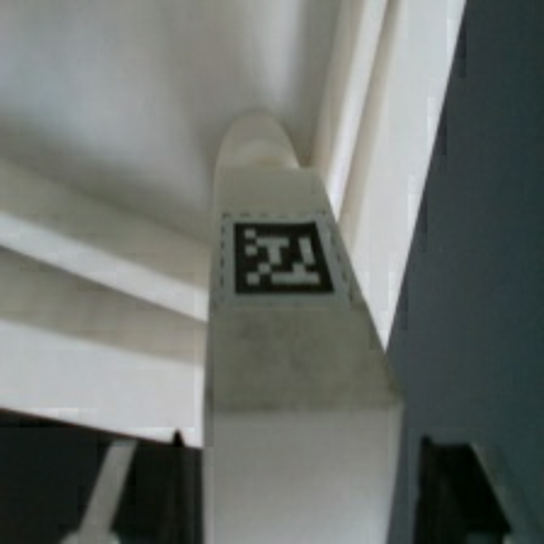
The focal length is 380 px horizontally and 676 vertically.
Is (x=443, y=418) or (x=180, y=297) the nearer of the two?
(x=180, y=297)

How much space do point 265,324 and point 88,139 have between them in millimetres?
105

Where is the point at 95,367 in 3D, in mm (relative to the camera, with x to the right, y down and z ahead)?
(-64, 20, 137)

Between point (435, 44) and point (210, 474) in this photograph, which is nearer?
point (210, 474)

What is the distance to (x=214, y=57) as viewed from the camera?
0.465 ft

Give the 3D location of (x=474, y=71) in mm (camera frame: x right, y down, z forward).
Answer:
(80, -45, 155)

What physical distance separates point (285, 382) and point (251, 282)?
19mm

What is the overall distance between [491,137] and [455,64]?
26 mm

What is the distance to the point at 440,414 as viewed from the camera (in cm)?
19.3

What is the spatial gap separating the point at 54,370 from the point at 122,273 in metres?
0.034

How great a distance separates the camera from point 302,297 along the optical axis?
76mm

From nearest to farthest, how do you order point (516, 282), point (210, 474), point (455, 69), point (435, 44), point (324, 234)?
point (210, 474)
point (324, 234)
point (435, 44)
point (455, 69)
point (516, 282)

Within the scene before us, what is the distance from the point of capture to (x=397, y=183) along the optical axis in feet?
0.429

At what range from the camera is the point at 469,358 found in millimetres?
187

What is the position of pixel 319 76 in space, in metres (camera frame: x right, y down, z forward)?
(0.017, -0.041, 0.147)

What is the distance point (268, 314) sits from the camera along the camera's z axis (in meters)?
0.072

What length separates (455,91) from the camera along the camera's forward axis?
0.156 m

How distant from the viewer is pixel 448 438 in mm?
197

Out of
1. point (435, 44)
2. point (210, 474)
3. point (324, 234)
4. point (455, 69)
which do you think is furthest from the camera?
point (455, 69)

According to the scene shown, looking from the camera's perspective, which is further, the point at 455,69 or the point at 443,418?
the point at 443,418

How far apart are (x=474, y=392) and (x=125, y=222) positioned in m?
0.169

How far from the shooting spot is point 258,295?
0.076m

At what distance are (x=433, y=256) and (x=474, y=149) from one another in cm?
3.0
